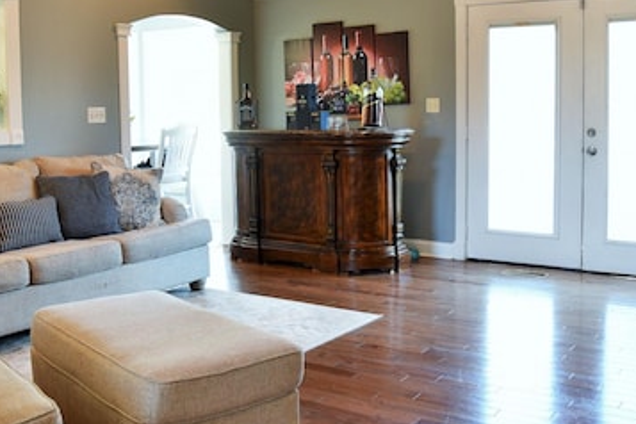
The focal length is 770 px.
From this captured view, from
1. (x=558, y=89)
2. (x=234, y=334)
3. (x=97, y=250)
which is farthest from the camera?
(x=558, y=89)

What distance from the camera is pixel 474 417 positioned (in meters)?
3.17

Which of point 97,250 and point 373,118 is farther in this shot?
point 373,118

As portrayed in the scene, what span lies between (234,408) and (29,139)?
11.0ft

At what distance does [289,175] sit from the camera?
5.96 metres

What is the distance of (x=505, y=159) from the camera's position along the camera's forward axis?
586 centimetres

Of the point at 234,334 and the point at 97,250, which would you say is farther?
the point at 97,250

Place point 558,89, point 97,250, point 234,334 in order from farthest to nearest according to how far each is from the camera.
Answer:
point 558,89 > point 97,250 > point 234,334

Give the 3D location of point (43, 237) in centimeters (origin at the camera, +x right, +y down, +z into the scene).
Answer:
(-157, 14, 450)

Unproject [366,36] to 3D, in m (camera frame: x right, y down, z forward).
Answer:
(0.40, -1.46, 6.35)

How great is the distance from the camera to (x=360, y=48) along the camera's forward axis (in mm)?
6385

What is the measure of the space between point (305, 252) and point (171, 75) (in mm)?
4208

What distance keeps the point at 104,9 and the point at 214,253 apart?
88.0 inches

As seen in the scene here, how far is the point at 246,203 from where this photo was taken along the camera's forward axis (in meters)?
6.22

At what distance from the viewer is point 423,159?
20.4 feet

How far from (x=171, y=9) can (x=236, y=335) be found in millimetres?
4069

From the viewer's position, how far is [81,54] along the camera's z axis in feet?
17.9

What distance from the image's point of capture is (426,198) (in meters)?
6.26

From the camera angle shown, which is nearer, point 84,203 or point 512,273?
point 84,203

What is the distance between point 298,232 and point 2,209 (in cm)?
227

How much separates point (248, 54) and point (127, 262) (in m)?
2.88

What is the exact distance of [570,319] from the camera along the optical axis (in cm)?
446

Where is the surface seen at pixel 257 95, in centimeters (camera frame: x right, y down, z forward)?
(-56, -108, 707)
